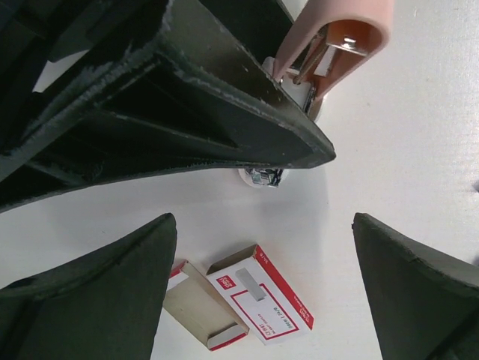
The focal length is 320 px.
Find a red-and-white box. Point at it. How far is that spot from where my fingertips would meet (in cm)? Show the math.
Where the fingertips would meet: at (264, 220), depth: about 14.9 cm
Red-and-white box: at (249, 283), depth: about 19.9 cm
Ahead = object depth - fingertip depth = 19.9 - 14.9 = 5.0 cm
Right of the fingertips: about -1.0 cm
Down from the fingertips: about 4.4 cm
Total distance = sqrt(ahead^2 + right^2 + down^2) = sqrt(5.0^2 + (-1.0)^2 + 4.4^2) = 6.7 cm
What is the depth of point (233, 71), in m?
0.07
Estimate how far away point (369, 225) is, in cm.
12.7
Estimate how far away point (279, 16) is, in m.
0.13
